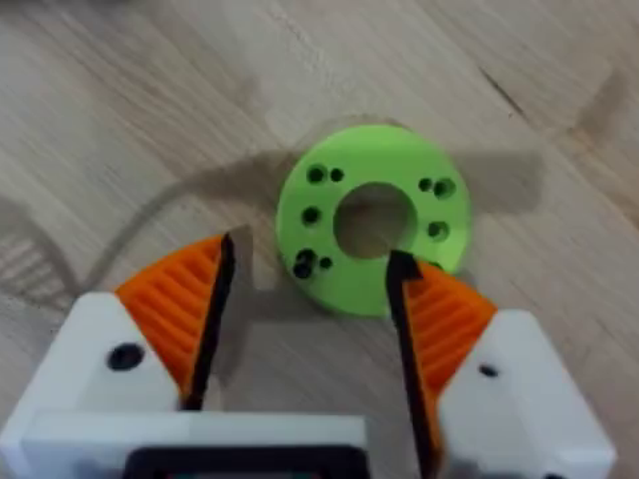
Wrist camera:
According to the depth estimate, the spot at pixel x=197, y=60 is 0.222 meters from the camera.
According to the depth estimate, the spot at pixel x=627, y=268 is 0.247 meters from the camera.
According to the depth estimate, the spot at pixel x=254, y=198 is 0.231 meters from the camera.
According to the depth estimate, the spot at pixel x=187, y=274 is 0.180 meters from the camera.
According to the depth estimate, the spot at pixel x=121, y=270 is 0.231 meters from the camera.
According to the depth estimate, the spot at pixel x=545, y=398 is 0.137 meters from the camera.
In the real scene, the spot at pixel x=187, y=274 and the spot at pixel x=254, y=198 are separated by 0.063 meters, point to point.
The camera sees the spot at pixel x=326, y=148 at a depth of 0.212 meters.
